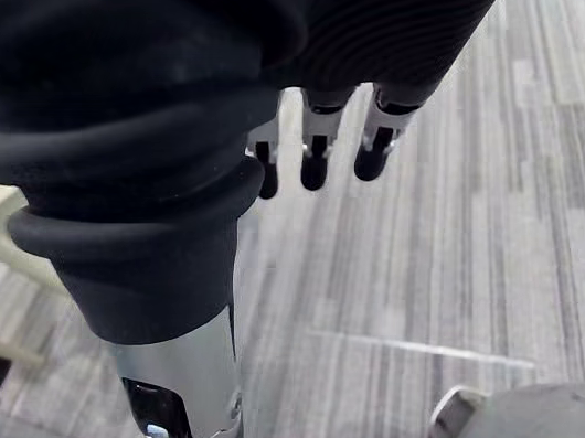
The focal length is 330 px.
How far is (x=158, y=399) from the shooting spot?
6.9cm

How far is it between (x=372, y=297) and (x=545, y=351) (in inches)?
9.56

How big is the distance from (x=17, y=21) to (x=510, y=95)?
858mm

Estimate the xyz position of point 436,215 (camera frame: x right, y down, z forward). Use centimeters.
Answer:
(26.5, -0.6, 61.5)

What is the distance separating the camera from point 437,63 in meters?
0.071

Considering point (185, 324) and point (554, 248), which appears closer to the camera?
point (185, 324)

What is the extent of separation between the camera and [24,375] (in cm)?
72.0

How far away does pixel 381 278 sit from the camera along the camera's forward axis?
1.923 feet

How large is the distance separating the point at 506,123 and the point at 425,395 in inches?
21.23

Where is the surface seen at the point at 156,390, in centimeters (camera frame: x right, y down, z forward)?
(-2.8, 3.6, 6.8)

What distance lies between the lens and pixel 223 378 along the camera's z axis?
75 millimetres

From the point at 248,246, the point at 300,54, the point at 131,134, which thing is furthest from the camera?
the point at 248,246

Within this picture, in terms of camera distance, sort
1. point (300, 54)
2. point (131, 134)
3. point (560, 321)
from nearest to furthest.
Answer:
point (131, 134)
point (300, 54)
point (560, 321)

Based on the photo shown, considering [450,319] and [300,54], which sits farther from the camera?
[450,319]

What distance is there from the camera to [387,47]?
66 mm

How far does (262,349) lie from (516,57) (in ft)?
2.700

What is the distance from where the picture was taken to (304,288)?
0.625 metres

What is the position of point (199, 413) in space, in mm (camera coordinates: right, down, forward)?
(-21, 44, 73)

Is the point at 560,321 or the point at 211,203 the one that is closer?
the point at 211,203

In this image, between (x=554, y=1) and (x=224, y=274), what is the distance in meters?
1.111

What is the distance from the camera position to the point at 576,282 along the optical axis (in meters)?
0.482

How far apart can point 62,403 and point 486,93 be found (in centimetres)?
108.8

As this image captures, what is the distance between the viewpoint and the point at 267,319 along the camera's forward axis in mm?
616
